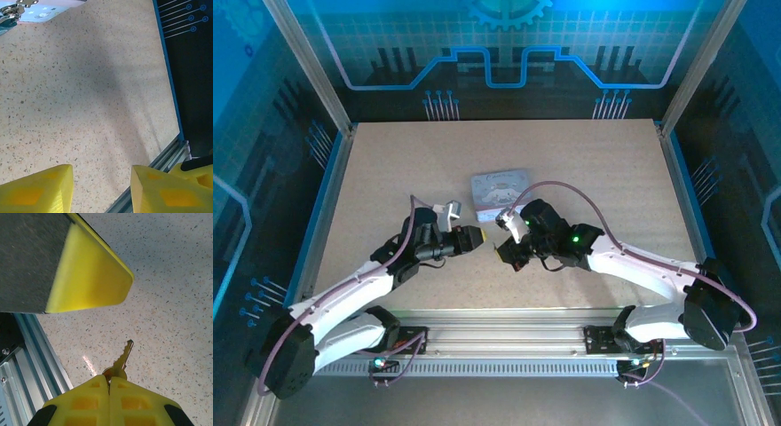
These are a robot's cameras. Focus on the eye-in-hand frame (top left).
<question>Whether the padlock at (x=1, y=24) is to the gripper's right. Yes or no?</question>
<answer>No.</answer>
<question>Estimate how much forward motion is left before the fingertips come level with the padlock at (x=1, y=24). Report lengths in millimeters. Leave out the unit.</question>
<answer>144</answer>
